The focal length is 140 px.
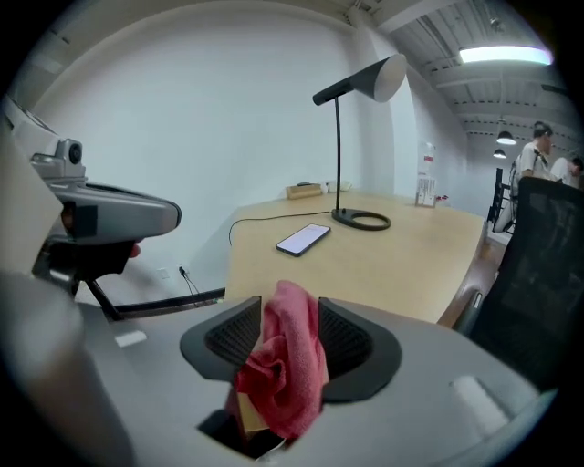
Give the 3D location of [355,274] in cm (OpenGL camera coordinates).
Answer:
(11.2, -7.2, -21.5)

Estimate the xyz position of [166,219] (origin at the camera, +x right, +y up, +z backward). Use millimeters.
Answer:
(-86, 9, -78)

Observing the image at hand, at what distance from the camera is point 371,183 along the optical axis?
3.949 ft

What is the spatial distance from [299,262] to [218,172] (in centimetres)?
86.0

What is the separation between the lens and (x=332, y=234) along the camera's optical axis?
363mm

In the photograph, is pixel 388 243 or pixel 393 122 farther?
pixel 393 122

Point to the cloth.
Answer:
(287,366)

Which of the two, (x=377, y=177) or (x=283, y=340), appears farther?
(x=377, y=177)

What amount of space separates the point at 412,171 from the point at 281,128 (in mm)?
1328

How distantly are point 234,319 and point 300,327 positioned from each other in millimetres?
87

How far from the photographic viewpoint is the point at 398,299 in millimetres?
151

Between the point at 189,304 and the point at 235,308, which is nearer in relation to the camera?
the point at 235,308

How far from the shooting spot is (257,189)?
0.94 m

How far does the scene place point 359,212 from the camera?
1.506 feet

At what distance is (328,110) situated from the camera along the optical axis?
2.887 feet

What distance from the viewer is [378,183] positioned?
1146 millimetres

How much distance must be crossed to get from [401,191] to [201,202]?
1682 mm

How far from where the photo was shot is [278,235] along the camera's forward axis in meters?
0.40
